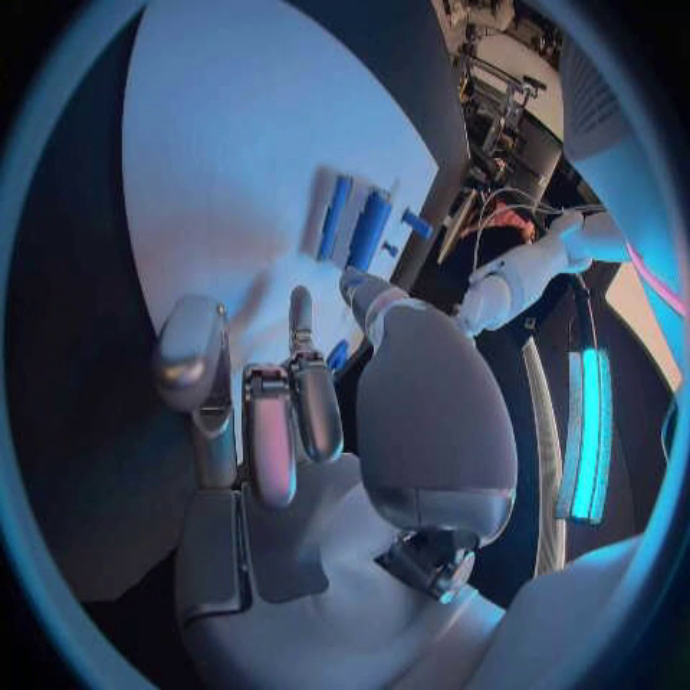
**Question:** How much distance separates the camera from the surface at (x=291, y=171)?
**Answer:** 9 centimeters

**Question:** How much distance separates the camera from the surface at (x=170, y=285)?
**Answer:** 7 centimeters

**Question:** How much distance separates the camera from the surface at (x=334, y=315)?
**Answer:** 25 centimeters

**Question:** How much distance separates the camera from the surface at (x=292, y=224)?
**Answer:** 12 centimeters

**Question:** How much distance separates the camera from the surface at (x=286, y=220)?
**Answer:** 11 centimeters

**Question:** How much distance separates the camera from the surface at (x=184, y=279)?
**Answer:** 8 centimeters

